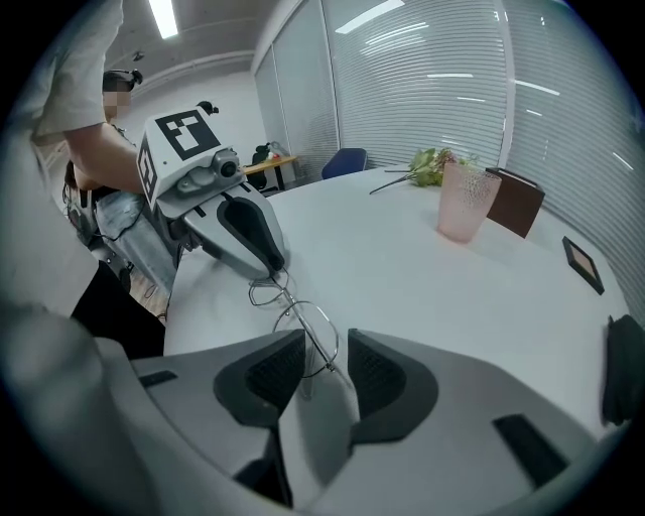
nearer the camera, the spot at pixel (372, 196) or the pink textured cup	the pink textured cup
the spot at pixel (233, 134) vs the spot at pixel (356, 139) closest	the spot at pixel (356, 139)
